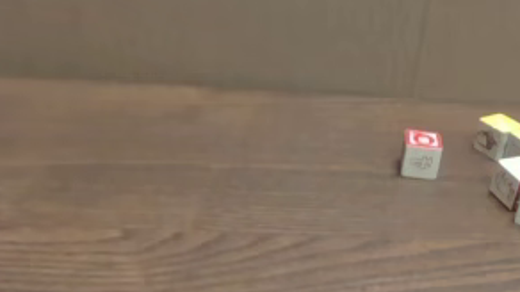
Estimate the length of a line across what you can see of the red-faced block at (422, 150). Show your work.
Real size ~ 4.1 cm
Endpoints: (418, 179), (425, 130)
Size in the image = sqrt((425 - 418)**2 + (179 - 130)**2) = 49 px
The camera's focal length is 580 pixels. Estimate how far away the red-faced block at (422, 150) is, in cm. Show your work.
Distance from the camera = focal length * real size / size in the image = 580 * 4.1 / 49 = 48.5 cm
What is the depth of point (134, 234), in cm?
38.7
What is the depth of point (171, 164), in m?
0.470
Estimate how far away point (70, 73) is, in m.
0.598
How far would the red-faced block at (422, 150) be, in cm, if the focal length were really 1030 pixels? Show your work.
Distance from the camera = focal length * real size / size in the image = 1030 * 4.1 / 49 = 86.2 cm
